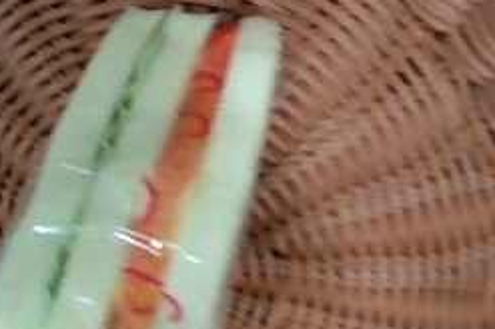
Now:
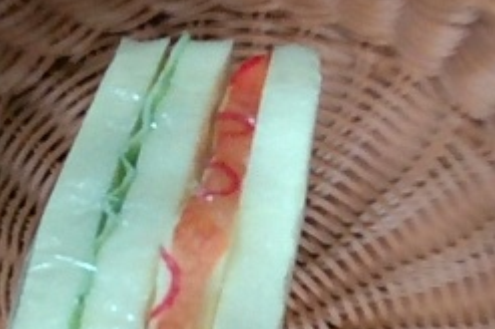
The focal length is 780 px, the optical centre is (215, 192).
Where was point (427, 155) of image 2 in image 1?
[386, 69]
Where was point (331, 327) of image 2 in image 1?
[276, 255]
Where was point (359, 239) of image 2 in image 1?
[310, 158]
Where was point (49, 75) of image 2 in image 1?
out of view
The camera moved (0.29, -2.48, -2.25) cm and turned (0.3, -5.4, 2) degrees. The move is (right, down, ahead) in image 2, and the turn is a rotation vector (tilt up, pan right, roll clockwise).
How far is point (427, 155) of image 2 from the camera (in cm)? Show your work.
Same point in image 1: (386, 69)
Lens distortion: small
Without the rotation = (386, 69) rotated by (-0.3, 5.4, -2) degrees = (460, 63)
Parallax in y = 63 − 155 = -92 px
Pixels from centre = 63 − 192 = -129 px
Depth = (focal length × move down − pixels from centre × move ahead) ÷ parallax = (780 × (-2.48) − (-129) × (-2.25)) ÷ (-92) = (-1934.4 − 290.25) ÷ (-92) = -2224.65 ÷ (-92) = 24.2 cm
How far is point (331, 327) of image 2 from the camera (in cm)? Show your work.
Same point in image 1: (276, 255)
Lens distortion: small
Without the rotation = (276, 255) rotated by (-0.3, 5.4, -2) degrees = (353, 256)
Parallax in y = 256 − 327 = -71 px
Pixels from centre = 256 − 192 = 64 px
Depth = (focal length × move down − pixels from centre × move ahead) ÷ parallax = (780 × (-2.48) − 64 × (-2.25)) ÷ (-71) = (-1934.4 − (-144)) ÷ (-71) = -1790.4 ÷ (-71) = 25.2 cm
